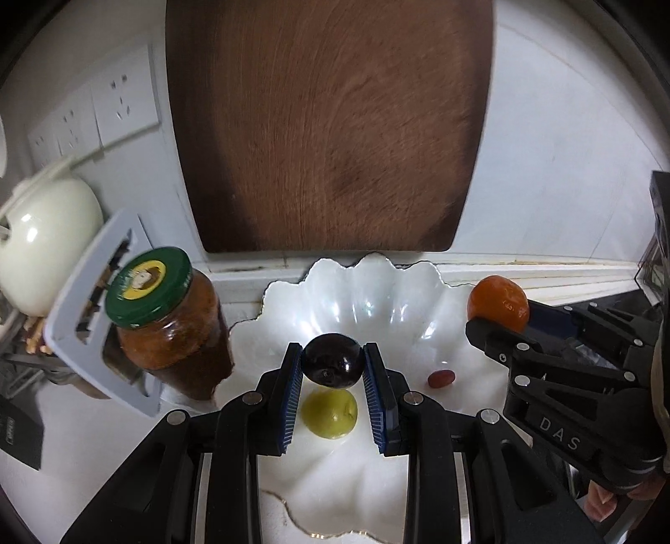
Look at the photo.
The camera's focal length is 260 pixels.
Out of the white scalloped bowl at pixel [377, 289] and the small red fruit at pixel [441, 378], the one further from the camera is the white scalloped bowl.
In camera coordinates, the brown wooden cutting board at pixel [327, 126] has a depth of 17 cm.
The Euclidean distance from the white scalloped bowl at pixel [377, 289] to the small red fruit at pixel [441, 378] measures 12 cm.
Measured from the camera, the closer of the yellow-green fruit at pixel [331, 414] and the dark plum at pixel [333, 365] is the dark plum.
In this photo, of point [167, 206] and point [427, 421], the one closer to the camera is point [427, 421].
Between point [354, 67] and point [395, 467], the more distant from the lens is point [395, 467].
